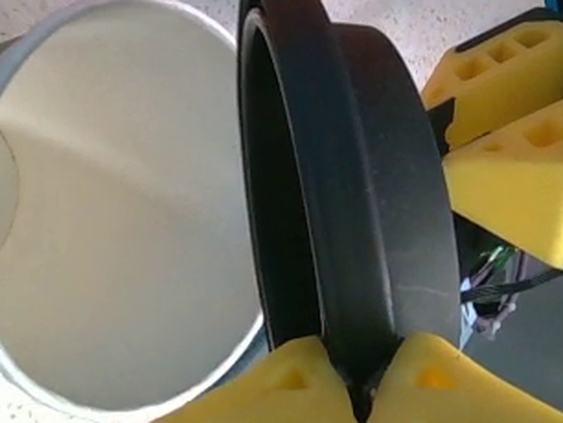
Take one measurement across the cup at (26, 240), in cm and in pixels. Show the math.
Real span ≈ 6.3 cm
Edge pixels: (7, 42), (42, 399)
Span in the image = √((42 − 7)² + (399 − 42)²) = 359 px
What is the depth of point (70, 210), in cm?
22.2
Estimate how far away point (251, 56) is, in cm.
14.7
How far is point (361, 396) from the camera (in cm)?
8.2
